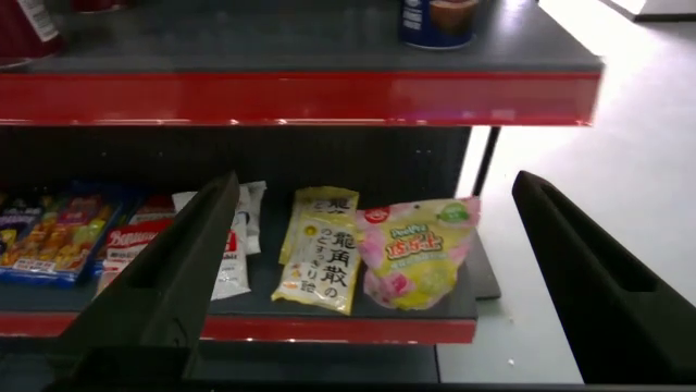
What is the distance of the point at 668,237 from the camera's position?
131.1 centimetres

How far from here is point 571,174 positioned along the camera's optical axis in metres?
1.519

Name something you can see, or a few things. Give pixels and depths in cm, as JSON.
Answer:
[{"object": "pink-green bag", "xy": [419, 253], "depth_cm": 52.0}]

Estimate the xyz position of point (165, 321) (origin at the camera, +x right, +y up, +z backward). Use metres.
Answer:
(-0.038, -0.026, -0.074)

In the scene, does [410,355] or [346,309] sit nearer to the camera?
[346,309]

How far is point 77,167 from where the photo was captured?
0.752 m

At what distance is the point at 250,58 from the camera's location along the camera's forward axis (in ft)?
0.931

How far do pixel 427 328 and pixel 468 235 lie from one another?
0.179m

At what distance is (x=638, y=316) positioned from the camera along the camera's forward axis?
0.072m

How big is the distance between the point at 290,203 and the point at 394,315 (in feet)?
1.044

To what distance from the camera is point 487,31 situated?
1.032 ft

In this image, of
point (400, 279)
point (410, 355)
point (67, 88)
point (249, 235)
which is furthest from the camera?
point (410, 355)

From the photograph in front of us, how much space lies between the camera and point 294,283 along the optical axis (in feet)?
1.964

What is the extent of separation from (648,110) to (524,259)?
4.094 ft

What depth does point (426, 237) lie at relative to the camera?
0.506m

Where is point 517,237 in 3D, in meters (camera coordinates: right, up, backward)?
(0.602, -0.147, -1.282)

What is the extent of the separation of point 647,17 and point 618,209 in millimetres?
1980

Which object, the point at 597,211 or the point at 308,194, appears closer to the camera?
the point at 308,194
